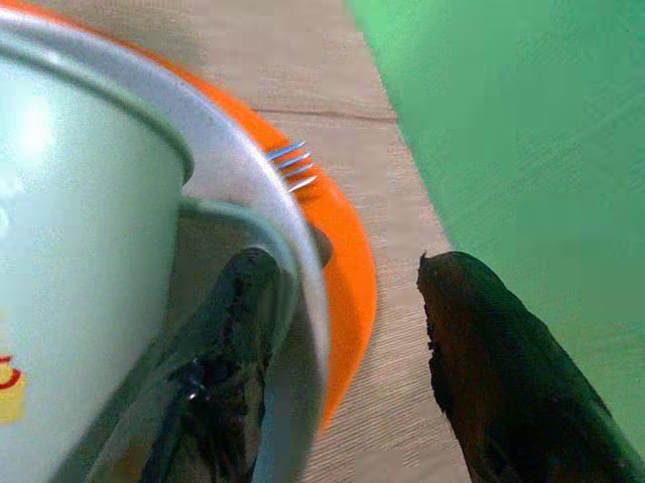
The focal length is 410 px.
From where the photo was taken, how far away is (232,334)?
70 mm

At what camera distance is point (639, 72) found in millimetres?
157

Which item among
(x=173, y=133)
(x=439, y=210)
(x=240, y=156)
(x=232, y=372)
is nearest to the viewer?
(x=232, y=372)

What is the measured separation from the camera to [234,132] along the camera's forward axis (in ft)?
0.41

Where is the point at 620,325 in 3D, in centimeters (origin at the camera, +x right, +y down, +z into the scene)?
(12.6, 3.6, 17.1)

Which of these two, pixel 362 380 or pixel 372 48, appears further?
pixel 372 48

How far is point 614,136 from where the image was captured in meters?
0.17

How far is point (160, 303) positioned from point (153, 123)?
41 mm

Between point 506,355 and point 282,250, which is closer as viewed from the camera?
point 506,355

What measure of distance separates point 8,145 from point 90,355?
4.1 cm

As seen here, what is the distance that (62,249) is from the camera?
7.4 centimetres

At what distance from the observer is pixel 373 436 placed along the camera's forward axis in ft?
0.58

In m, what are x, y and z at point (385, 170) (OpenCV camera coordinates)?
(0.039, -0.042, 0.248)

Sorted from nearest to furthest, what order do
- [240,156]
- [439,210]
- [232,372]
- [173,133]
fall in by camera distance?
[232,372] → [173,133] → [240,156] → [439,210]

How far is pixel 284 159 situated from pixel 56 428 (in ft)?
0.48

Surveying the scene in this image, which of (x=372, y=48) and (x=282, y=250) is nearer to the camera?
(x=282, y=250)

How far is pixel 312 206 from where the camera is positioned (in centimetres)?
19.4

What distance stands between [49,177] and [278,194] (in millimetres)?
60

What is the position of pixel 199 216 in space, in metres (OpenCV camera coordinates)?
(-0.035, -0.007, 0.118)

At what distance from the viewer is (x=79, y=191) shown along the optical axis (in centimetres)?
7.8

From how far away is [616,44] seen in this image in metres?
0.16

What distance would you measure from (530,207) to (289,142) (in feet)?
0.41

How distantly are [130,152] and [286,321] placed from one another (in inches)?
2.24
